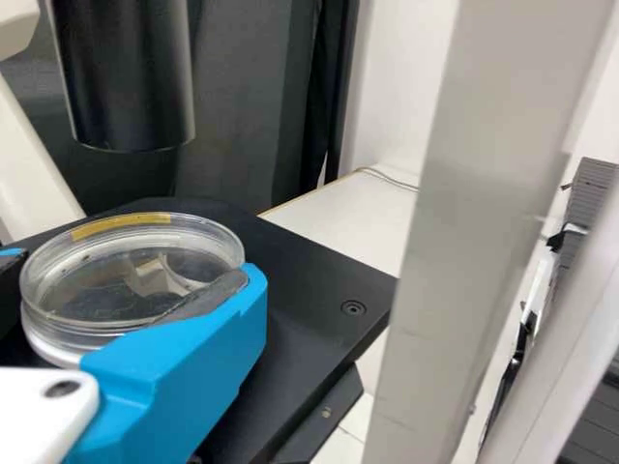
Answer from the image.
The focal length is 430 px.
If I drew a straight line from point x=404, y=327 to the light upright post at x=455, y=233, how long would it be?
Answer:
1.2 inches
